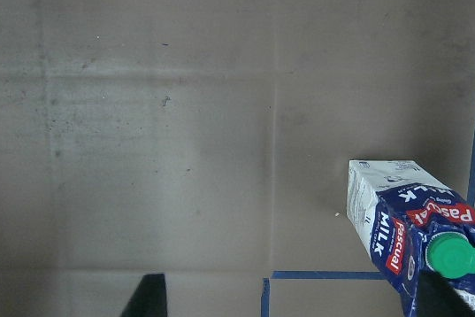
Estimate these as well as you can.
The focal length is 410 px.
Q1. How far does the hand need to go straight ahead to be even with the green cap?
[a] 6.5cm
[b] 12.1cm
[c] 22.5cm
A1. [b] 12.1cm

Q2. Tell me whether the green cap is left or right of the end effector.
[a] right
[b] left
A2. [a] right

